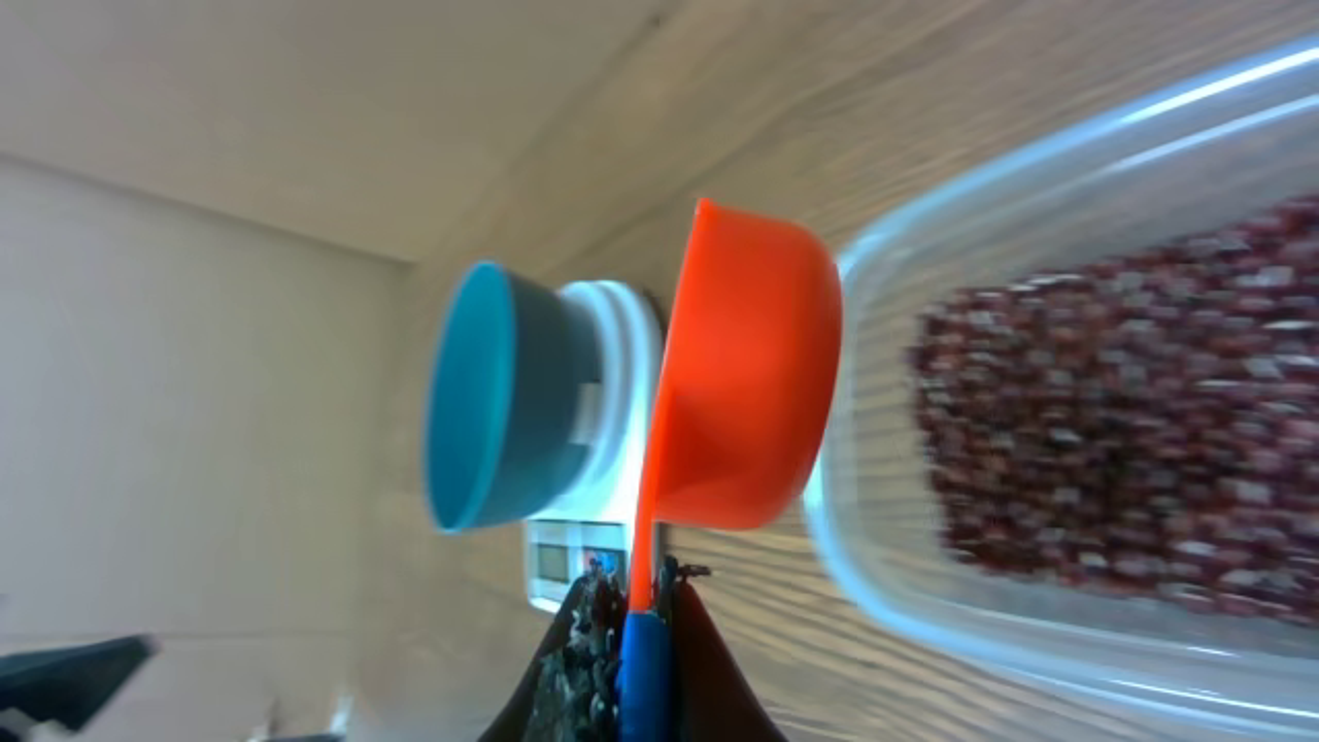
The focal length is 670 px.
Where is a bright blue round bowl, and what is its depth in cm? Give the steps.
Pixel: (520, 353)
Endpoints: (491, 524), (531, 284)
Apparent size = √((531 - 491)² + (524 - 284)²) = 243 px
Real size ≈ 13.6 cm
Distance = focal length · real size / apparent size = 670 · 13.6 / 243 = 37.5 cm
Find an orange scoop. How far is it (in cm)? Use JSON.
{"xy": [745, 392], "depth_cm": 11.5}
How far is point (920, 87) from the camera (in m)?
0.281
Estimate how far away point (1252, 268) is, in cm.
15.4
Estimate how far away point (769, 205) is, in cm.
35.3
